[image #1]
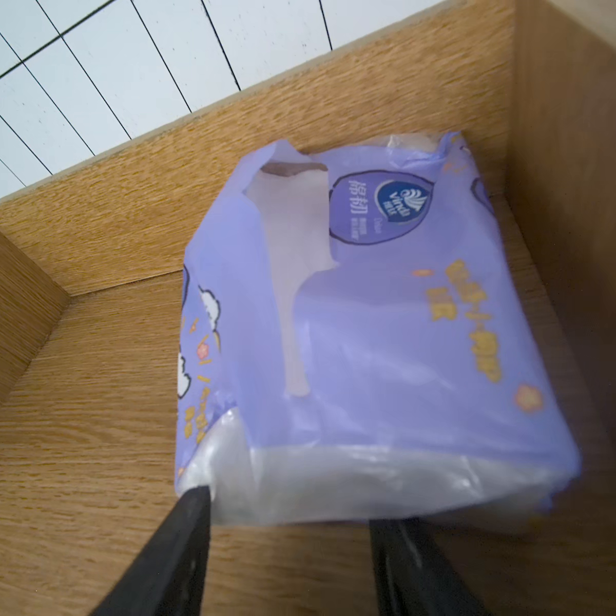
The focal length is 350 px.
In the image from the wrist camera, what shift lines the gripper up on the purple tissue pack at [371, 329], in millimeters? Right by 18 millimetres / up by 47 millimetres
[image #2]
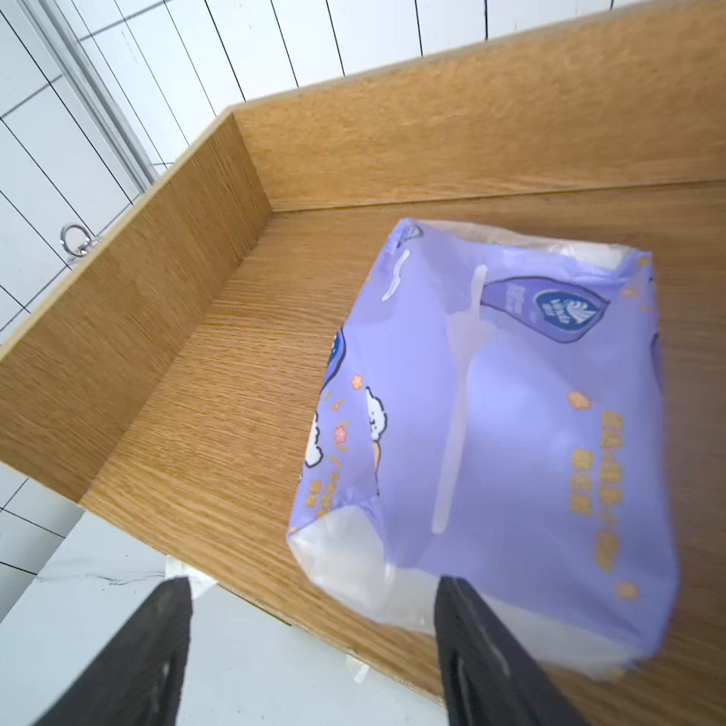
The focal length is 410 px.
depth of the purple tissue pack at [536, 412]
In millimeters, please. 114 millimetres
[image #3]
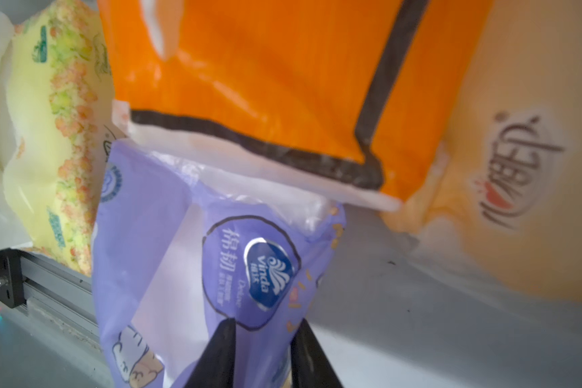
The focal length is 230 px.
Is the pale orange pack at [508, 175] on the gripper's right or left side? Right
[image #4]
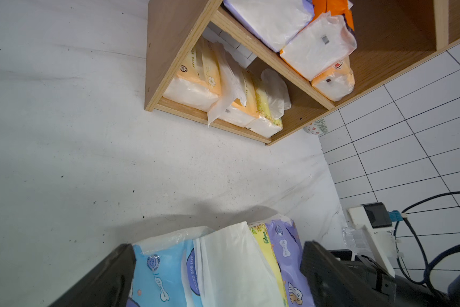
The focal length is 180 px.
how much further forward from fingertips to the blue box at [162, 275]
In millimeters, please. 42 millimetres
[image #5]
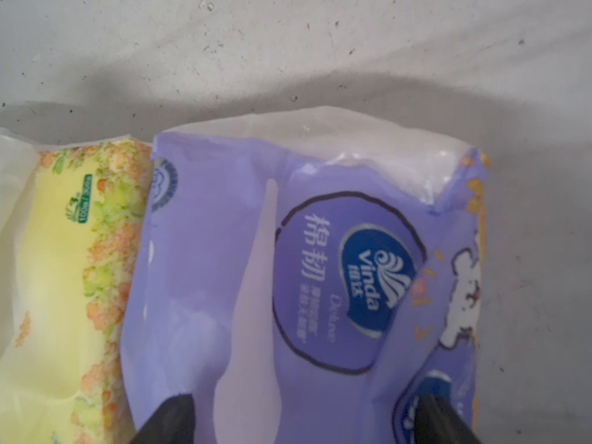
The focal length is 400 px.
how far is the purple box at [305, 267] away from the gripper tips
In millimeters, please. 34 millimetres
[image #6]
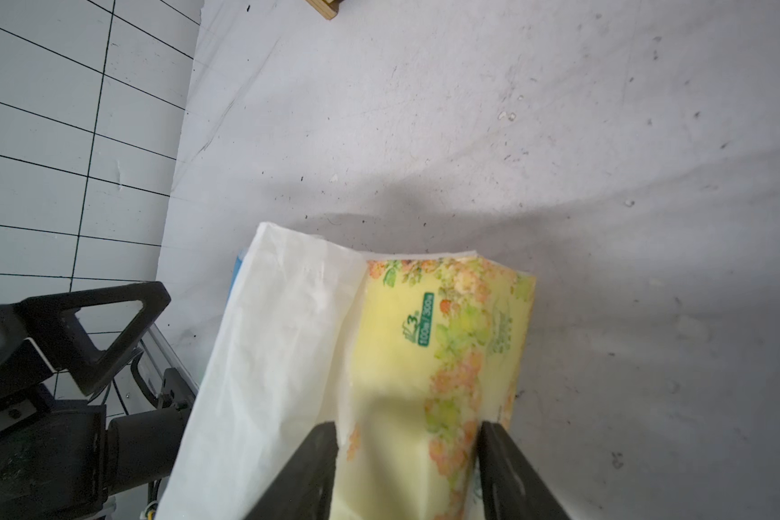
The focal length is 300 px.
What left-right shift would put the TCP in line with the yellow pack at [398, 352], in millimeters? Left by 4 millimetres
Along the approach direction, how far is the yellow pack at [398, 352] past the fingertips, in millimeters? 10 millimetres
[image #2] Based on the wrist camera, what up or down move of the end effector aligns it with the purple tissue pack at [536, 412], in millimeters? Up by 27 millimetres
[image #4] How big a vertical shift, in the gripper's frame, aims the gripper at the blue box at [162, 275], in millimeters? Down by 96 millimetres
